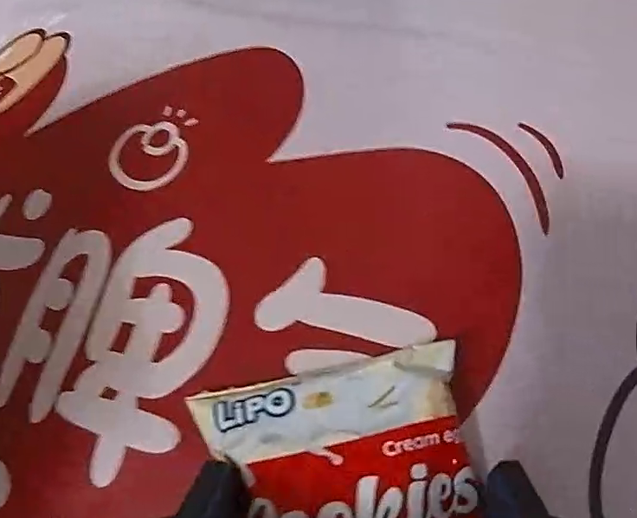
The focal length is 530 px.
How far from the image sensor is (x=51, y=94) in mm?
207

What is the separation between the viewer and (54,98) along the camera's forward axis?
20.5 centimetres

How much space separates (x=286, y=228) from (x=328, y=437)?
6.6 centimetres

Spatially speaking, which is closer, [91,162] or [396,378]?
[396,378]

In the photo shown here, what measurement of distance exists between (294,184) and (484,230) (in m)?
0.059

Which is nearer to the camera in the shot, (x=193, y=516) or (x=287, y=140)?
(x=193, y=516)

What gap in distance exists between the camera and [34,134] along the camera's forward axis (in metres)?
0.197

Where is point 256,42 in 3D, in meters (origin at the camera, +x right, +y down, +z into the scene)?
(-0.025, -0.087, 0.198)

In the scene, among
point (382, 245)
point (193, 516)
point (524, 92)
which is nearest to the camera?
point (193, 516)

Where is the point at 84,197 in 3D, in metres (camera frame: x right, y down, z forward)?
(-0.083, -0.024, 0.175)

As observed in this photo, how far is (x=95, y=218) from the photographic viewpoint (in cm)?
16.9

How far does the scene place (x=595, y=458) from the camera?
11.4 cm

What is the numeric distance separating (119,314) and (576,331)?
132mm

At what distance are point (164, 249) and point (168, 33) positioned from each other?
111mm

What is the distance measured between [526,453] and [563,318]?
1.52 inches

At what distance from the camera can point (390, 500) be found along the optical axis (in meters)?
0.104

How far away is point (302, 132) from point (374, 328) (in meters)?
0.072

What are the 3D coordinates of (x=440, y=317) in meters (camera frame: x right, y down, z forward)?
(0.032, 0.015, 0.137)

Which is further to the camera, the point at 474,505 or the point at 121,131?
the point at 121,131

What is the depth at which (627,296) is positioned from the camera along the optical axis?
0.433 ft

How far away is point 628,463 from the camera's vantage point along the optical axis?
112mm

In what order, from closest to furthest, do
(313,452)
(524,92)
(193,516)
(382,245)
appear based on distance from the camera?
(193,516)
(313,452)
(382,245)
(524,92)

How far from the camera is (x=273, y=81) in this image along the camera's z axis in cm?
18.6
